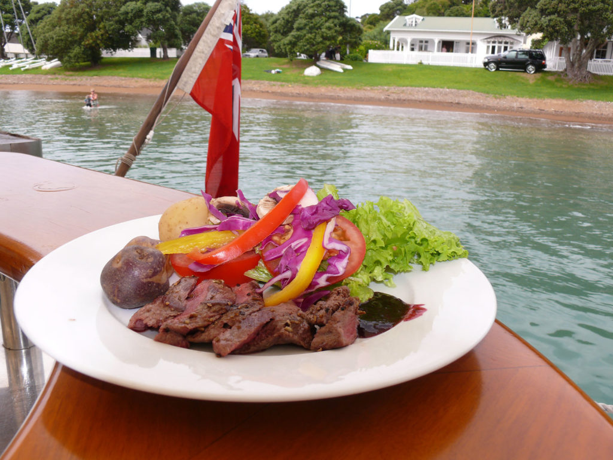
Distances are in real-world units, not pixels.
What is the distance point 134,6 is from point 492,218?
165 feet

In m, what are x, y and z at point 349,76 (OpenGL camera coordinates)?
(3.49, 12.52, -40.22)

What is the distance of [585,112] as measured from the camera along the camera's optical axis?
2930cm

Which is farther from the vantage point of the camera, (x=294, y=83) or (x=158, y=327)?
(x=294, y=83)

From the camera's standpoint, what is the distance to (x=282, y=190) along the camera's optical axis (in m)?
1.83

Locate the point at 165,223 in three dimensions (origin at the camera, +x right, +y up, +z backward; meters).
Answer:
(-0.55, 0.03, -1.91)

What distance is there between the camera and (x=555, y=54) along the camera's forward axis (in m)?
47.0

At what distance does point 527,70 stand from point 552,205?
32.8 m

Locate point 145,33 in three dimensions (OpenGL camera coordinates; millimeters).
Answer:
(-21521, 26232, -65812)

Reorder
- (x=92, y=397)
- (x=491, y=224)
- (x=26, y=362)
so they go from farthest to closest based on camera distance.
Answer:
1. (x=491, y=224)
2. (x=26, y=362)
3. (x=92, y=397)

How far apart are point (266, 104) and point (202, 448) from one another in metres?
31.7

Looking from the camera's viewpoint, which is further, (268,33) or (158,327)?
(268,33)

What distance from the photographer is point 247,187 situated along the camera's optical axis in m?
12.1

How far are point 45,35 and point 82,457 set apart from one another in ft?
191

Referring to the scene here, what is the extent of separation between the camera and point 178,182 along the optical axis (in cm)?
1243

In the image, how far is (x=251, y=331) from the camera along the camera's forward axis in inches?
44.0

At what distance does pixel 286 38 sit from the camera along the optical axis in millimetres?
45781

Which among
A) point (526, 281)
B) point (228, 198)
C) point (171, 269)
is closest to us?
point (171, 269)

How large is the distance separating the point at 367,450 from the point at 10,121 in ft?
85.0

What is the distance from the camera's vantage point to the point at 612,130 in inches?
969

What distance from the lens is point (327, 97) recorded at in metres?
34.8

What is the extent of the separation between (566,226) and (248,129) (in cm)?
1486
